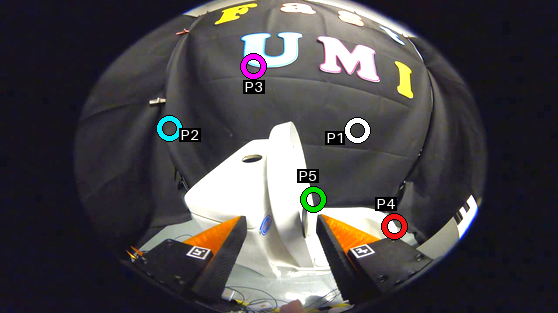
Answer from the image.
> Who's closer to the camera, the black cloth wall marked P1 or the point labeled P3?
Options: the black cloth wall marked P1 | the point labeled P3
the point labeled P3
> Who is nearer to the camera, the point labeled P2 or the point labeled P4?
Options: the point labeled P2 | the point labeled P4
the point labeled P4
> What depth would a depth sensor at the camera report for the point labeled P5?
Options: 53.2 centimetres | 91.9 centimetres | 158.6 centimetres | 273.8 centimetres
91.9 centimetres
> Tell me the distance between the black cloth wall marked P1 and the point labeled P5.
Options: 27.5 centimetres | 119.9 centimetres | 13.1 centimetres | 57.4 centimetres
57.4 centimetres
